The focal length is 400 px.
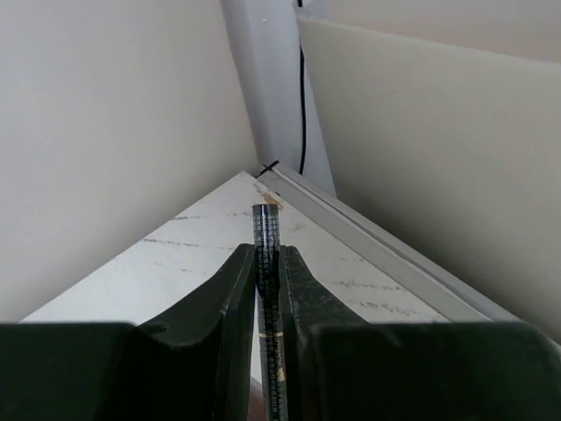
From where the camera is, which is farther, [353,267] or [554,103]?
[353,267]

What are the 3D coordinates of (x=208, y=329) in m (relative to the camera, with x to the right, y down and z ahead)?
(-0.013, 0.021, 0.070)

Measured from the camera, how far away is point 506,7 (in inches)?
9.00

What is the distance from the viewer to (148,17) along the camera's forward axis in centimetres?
31.4

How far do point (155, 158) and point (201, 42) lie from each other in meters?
0.114

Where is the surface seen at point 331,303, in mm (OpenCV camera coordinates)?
(11, 21, 88)

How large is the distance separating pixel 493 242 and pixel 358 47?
0.200 meters

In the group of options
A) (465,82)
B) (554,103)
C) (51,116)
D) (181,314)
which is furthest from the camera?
(51,116)

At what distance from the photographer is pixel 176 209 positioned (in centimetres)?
41.4

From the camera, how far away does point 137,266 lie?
0.365m

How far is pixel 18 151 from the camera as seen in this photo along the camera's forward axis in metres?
0.290

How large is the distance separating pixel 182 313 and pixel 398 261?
30.6 centimetres

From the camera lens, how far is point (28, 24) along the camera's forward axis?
257mm

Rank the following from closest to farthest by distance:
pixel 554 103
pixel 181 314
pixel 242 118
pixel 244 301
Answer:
pixel 181 314 < pixel 244 301 < pixel 554 103 < pixel 242 118

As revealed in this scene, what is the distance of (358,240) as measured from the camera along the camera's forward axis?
1.232 feet

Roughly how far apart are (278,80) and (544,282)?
394 millimetres

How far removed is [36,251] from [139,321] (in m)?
0.108

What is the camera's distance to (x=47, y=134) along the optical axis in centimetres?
29.8

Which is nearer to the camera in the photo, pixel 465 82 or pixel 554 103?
pixel 554 103

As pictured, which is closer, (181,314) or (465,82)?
(181,314)

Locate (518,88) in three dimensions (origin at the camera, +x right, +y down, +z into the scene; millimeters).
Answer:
(143, -73, 234)

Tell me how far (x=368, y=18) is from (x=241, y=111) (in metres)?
0.162

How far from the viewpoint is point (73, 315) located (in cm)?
33.7
